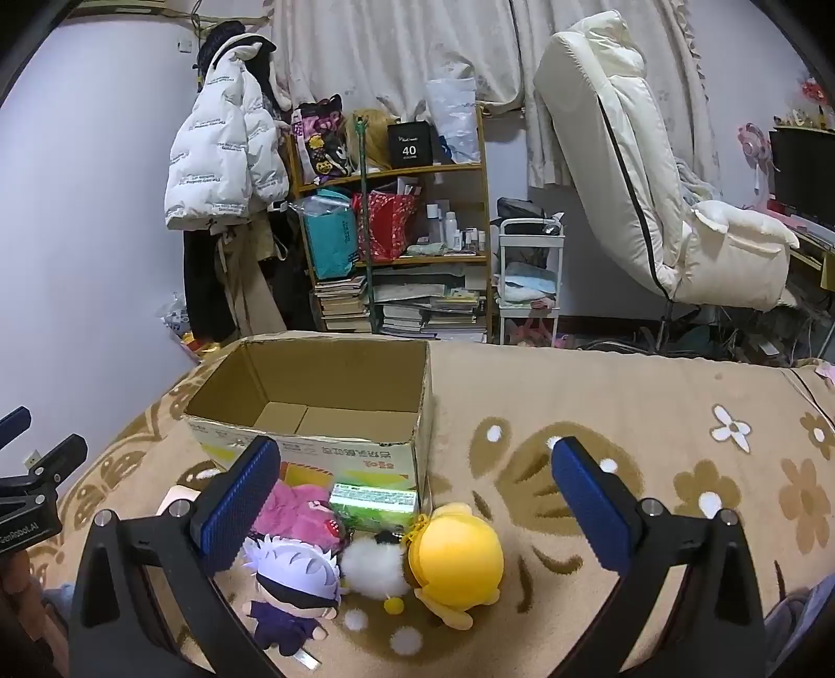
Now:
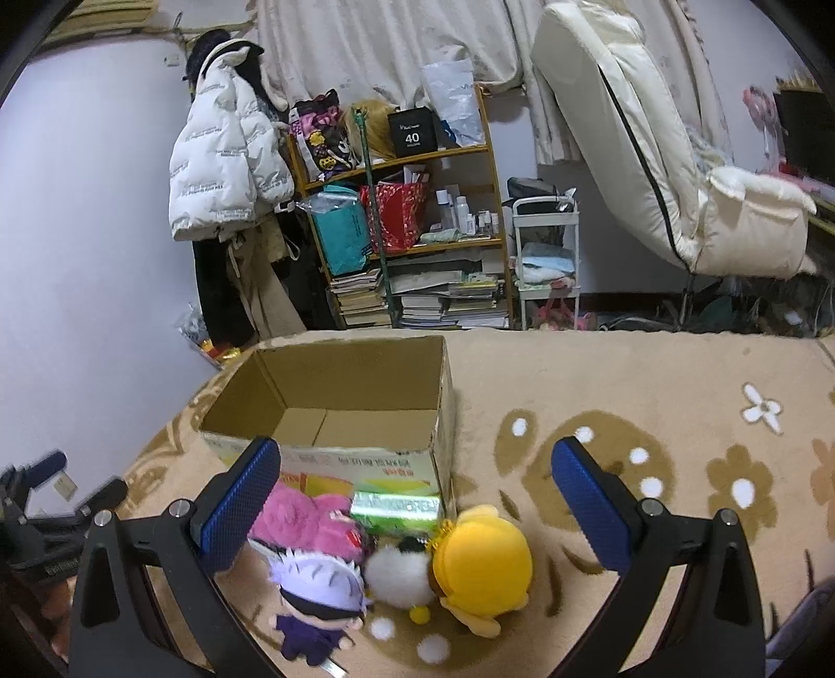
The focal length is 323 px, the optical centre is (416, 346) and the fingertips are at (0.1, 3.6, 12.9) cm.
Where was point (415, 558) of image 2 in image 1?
[391, 550]
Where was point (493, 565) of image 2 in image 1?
[467, 559]
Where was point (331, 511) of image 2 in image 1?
[309, 501]
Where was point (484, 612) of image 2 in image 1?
[457, 604]
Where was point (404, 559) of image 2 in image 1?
[380, 550]
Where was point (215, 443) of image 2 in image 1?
[200, 428]
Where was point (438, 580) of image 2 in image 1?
[413, 571]
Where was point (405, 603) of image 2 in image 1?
[379, 594]
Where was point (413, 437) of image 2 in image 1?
[395, 431]
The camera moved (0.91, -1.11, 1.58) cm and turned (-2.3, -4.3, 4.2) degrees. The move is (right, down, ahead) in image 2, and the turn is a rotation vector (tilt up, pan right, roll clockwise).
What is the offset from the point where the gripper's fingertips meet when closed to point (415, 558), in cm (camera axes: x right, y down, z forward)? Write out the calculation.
In image 1: (391, 550)
Lens distortion: too large to triangulate
Estimated depth ≈ 21.3 cm
Right of the camera ≈ 0.0 cm
Down from the camera ≈ 16.6 cm
Offset = (right, down, depth) - fingertips = (0.0, 16.6, 21.3) - (0.1, 3.6, 12.9) = (-0.1, 13.0, 8.4) cm
Between the fingers? no
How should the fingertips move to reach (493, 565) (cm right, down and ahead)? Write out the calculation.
In image 1: (467, 559)
Lens distortion: too large to triangulate
Estimated depth ≈ 19.4 cm
Right of the camera ≈ 5.7 cm
Down from the camera ≈ 16.3 cm
Offset = (right, down, depth) - fingertips = (5.7, 16.3, 19.4) - (0.1, 3.6, 12.9) = (5.6, 12.7, 6.5) cm
Between the fingers? no
